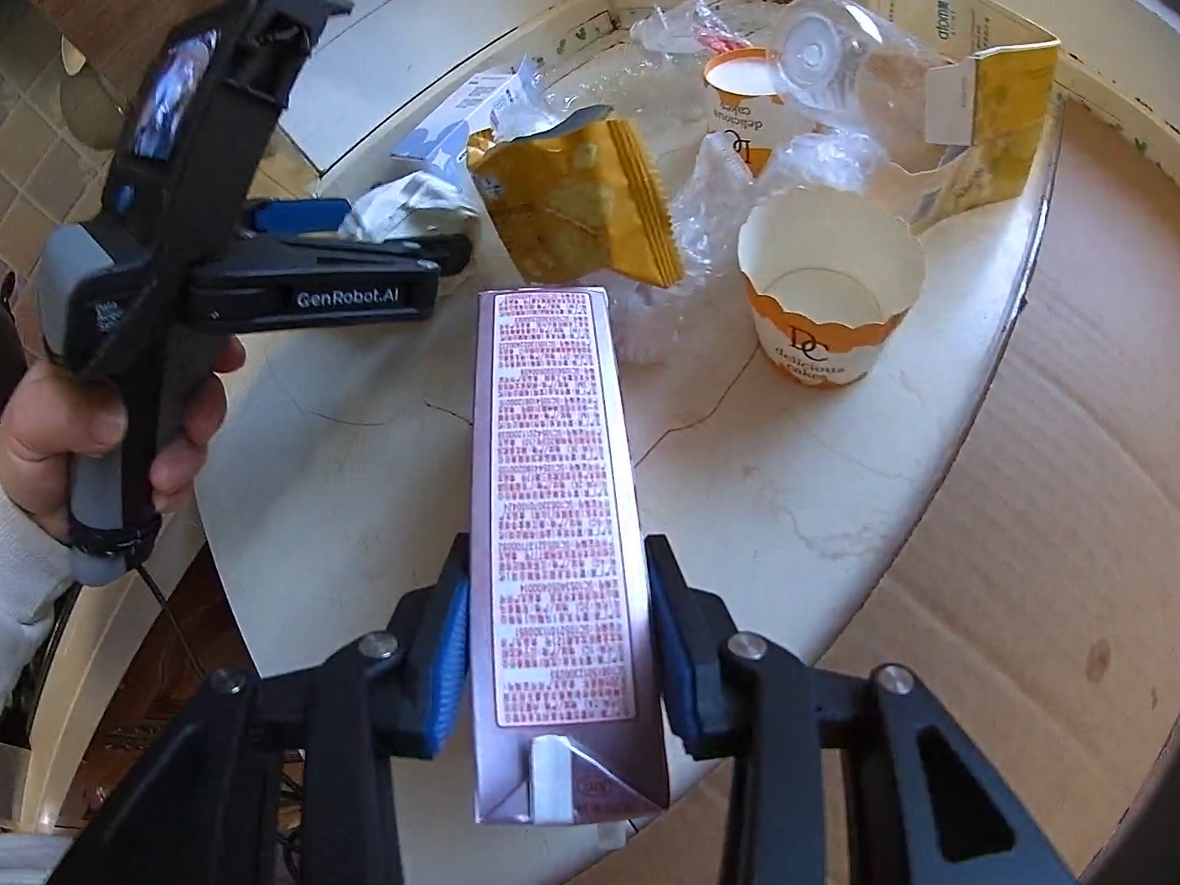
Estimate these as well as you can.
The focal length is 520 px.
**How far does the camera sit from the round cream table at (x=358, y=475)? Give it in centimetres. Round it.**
21 centimetres

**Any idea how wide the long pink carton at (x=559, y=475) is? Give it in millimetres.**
36 millimetres

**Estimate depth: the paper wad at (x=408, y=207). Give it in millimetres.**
220 millimetres

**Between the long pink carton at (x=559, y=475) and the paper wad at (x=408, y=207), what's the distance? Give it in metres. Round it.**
0.17 metres

